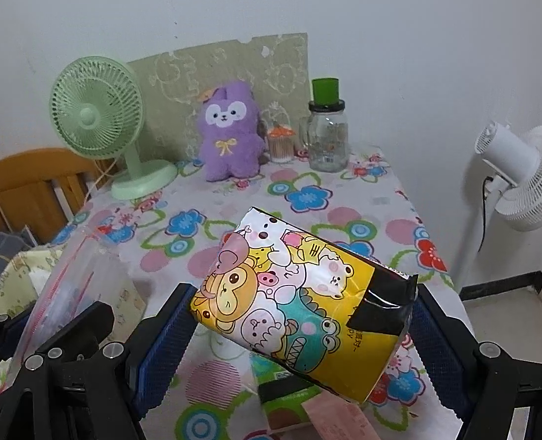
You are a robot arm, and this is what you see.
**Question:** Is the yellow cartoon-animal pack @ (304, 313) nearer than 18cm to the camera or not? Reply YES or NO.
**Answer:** YES

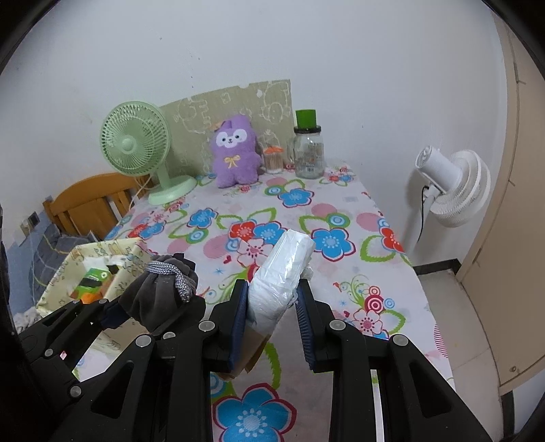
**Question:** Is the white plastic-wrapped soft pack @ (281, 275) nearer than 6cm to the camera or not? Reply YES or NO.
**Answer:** NO

